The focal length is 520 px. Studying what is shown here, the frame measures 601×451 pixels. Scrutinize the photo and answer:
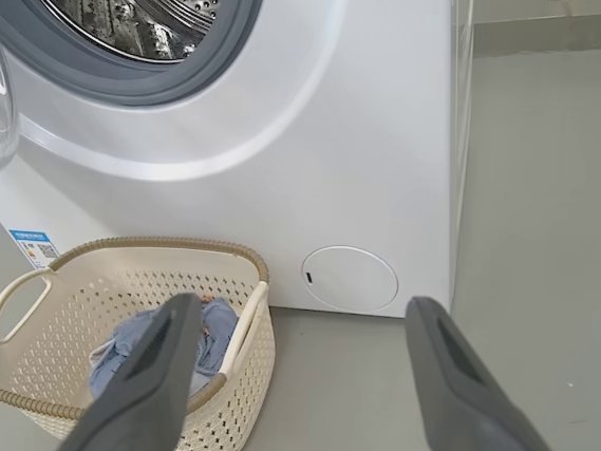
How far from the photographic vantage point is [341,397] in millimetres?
544

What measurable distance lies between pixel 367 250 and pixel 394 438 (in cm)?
18.0

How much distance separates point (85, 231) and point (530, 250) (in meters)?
0.55

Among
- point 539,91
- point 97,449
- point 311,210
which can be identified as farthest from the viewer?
point 539,91

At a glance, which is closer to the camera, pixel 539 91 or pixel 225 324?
pixel 225 324

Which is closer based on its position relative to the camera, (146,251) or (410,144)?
(410,144)

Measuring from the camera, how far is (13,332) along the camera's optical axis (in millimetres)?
548

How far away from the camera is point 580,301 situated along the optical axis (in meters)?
0.58

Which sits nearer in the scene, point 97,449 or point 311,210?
point 97,449

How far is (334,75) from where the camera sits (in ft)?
1.35

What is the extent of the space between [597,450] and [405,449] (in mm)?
164

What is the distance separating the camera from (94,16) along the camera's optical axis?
1.794 ft

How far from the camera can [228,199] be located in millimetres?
534

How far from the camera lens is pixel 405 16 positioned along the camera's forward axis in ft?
1.21

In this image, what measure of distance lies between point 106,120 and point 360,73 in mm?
276

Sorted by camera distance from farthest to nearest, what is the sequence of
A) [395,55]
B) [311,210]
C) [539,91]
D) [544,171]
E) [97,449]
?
[539,91]
[544,171]
[311,210]
[395,55]
[97,449]

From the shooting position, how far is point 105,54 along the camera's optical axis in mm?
523

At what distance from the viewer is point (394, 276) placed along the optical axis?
0.54m

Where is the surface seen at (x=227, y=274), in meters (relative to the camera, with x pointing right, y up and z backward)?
(-0.082, -0.054, -0.583)

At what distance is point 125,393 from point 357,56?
1.186 ft

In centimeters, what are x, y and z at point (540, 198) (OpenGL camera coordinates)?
(32.5, 3.7, -72.4)

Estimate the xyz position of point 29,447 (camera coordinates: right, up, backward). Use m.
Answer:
(-0.299, -0.244, -0.566)

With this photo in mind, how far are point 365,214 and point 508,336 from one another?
21.5cm
